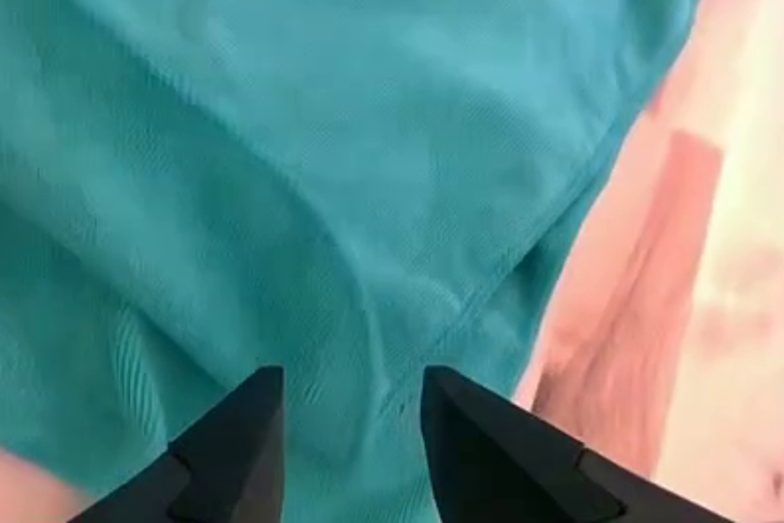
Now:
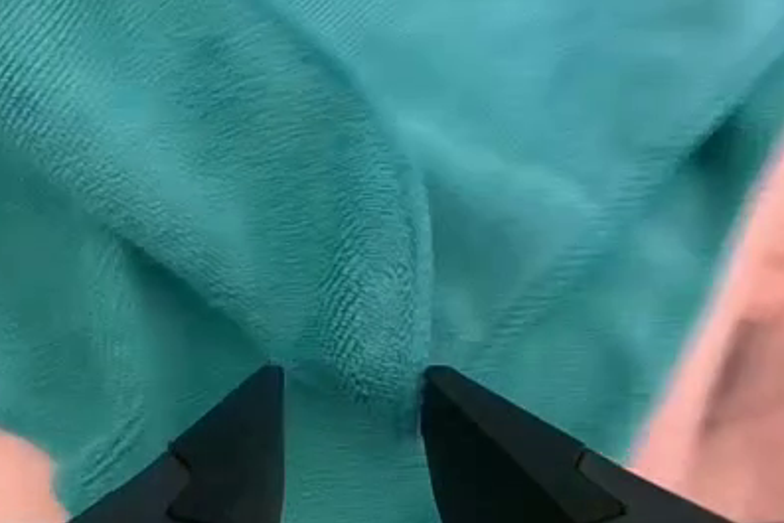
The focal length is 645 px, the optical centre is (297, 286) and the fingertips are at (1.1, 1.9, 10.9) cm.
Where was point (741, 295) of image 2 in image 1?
[544, 356]
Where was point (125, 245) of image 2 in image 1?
[139, 315]
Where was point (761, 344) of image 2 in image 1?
[555, 390]
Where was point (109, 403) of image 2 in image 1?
[123, 438]
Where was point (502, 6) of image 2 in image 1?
[390, 165]
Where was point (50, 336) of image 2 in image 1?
[70, 379]
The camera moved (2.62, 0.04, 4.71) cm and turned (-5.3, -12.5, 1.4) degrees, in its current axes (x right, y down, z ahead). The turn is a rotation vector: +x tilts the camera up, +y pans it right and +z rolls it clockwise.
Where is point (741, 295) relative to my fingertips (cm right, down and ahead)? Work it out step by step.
Match in image 1: (544, 356)
Lens distortion: small, but the parallax is too slight for a reliable depth
Estimated depth: about 13.0 cm
Right of the camera: about 9.1 cm
Down from the camera: about 0.2 cm
From the fingertips = (right, down, depth) - fingertips = (9.1, 0.2, 13.0) - (1.1, 1.9, 10.9) = (8.0, -1.7, 2.1) cm
Is that point where the fingertips would close? no
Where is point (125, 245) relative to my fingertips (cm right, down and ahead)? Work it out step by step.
Match in image 1: (139, 315)
Lens distortion: small
Without the rotation = (139, 315) rotated by (5.3, 12.5, -1.4) degrees = (283, 257)
Disparity in x = 283 - 125 = 158 px
Pixels from centre = 283 - 297 = -14 px
Depth = (focal length * move right - pixels from centre * move ahead) / disparity = (645 * 2.62 - (-14) * 4.71) / 158 = (1689.9 - (-65.94)) / 158 = 1755.84 / 158 = 11.1 cm
Right of the camera = (x - centre x) * depth / focal length = (125 - 297) * 11.1 / 645 = -3.0 cm
Down from the camera = (y - centre y) * depth / focal length = (245 - 286) * 11.1 / 645 = -0.7 cm
From the fingertips = (right, down, depth) - fingertips = (-3.0, -0.7, 11.1) - (1.1, 1.9, 10.9) = (-4.1, -2.6, 0.2) cm
Is that point where the fingertips would close? no
